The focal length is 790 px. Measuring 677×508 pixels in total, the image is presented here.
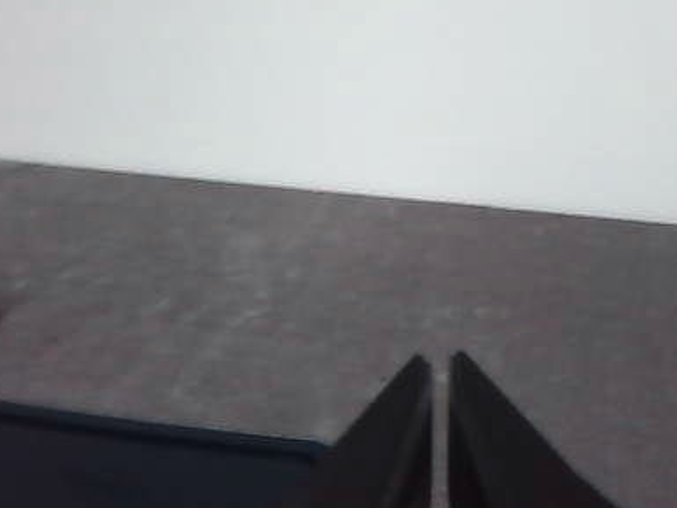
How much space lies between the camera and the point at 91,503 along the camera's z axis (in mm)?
426

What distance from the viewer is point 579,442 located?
45.4 centimetres

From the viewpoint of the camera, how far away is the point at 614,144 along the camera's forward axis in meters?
0.68

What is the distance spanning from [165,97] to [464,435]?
2.361 ft

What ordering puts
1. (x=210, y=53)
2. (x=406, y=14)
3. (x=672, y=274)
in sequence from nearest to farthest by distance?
(x=672, y=274) → (x=406, y=14) → (x=210, y=53)

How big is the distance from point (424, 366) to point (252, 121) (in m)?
0.67

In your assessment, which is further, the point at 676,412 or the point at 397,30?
the point at 397,30

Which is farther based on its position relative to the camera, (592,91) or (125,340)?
(592,91)

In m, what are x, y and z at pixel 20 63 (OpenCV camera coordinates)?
(-0.304, -0.184, 0.794)

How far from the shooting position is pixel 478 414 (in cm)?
10.0

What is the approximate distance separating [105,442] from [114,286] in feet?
0.59

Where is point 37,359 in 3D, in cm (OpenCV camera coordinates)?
(-19.0, 6.6, 54.1)

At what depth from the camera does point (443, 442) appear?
45.8 cm

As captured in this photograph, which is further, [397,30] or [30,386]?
[397,30]

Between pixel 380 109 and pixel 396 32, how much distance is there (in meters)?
0.07

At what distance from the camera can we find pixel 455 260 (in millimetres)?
649

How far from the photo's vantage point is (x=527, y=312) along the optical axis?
57.9 centimetres

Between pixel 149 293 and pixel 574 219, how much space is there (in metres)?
0.38

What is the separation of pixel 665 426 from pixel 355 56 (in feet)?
1.35

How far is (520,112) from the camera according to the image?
68.9 cm

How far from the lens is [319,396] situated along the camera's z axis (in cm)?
50.0

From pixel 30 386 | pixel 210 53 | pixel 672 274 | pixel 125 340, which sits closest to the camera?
pixel 30 386

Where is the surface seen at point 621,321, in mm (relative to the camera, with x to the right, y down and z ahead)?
(207, 50, 564)
